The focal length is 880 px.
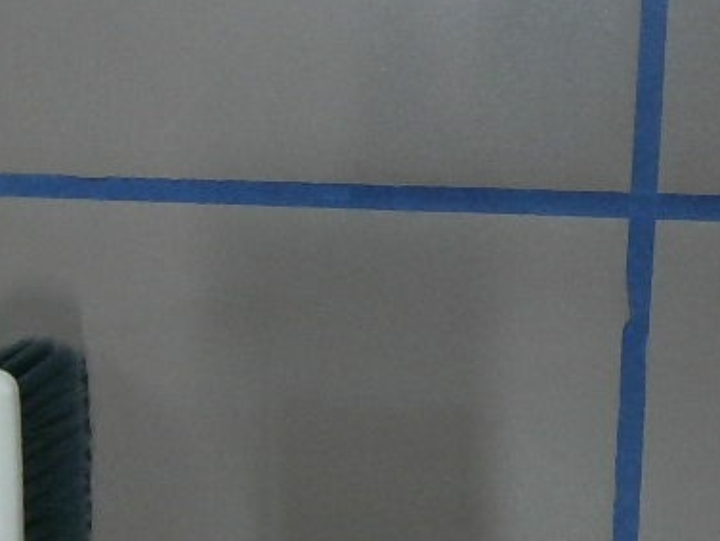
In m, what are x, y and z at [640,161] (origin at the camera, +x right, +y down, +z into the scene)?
(0.108, -0.042, 0.331)

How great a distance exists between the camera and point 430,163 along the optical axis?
350 millimetres

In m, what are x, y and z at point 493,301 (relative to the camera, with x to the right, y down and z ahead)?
(0.053, 0.012, 0.344)

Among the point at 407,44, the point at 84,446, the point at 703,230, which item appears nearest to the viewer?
the point at 703,230

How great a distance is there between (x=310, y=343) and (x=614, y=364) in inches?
4.77

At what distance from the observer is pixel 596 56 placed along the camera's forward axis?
0.335 metres

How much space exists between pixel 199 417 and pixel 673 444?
0.190m

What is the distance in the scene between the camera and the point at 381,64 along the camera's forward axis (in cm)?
35.4

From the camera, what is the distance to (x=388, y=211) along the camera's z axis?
13.92 inches

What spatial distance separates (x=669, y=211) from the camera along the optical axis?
329 millimetres

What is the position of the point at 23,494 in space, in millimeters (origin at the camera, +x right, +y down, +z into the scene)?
(-131, 87, 357)

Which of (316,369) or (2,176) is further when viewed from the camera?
(2,176)

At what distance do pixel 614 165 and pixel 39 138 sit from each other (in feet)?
0.783

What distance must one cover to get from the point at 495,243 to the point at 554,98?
0.061 meters

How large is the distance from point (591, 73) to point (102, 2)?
0.669 ft

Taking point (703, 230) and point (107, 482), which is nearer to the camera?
point (703, 230)

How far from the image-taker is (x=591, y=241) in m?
0.336

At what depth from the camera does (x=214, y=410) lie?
0.369 meters

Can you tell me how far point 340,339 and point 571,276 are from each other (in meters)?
0.096

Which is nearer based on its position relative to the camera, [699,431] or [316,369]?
[699,431]

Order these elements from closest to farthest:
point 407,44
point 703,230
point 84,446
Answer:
point 703,230
point 407,44
point 84,446

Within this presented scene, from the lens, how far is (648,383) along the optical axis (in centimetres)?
33.0

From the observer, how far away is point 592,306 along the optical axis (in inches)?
13.20
